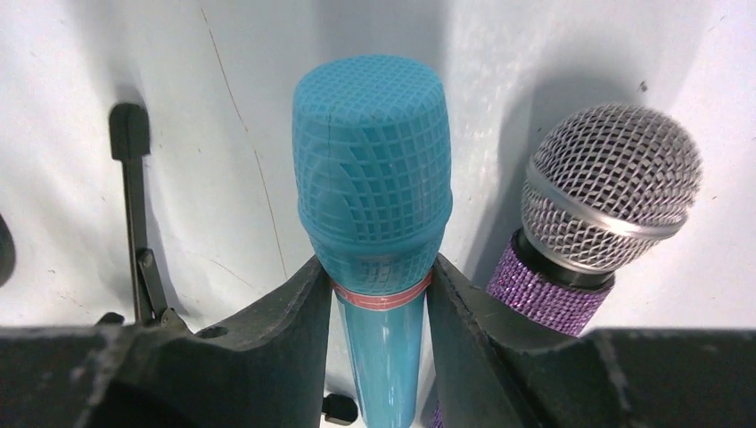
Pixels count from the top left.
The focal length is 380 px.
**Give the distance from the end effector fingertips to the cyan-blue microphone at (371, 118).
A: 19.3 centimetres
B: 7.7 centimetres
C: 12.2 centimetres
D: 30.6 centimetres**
B

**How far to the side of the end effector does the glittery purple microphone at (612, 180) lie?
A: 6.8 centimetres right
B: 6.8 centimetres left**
A

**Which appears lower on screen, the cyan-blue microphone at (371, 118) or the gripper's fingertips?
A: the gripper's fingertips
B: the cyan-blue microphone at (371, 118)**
A

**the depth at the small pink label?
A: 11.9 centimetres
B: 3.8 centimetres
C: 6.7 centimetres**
A

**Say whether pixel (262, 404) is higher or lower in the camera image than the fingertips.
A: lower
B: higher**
A

